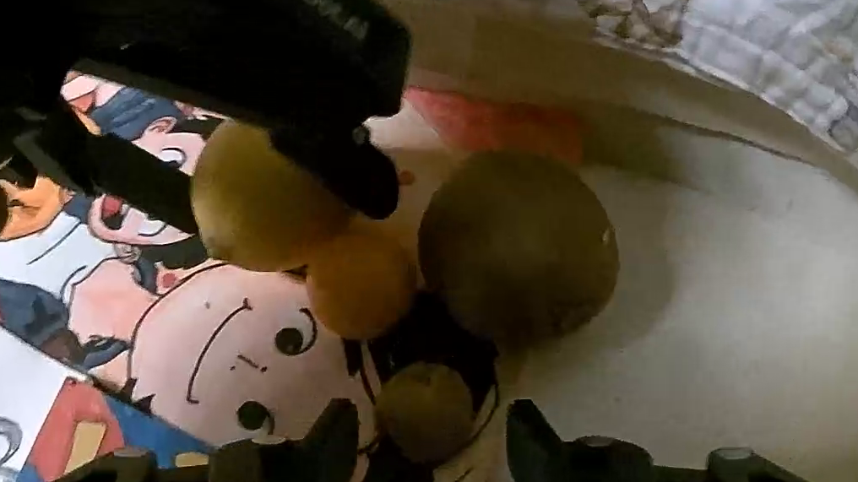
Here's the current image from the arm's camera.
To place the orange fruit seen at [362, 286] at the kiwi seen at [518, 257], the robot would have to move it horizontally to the right in the image.
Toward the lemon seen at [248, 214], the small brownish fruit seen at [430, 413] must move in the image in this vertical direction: up.
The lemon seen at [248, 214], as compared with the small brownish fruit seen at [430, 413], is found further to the left in the image.
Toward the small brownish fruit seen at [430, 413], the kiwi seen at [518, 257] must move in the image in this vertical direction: down.
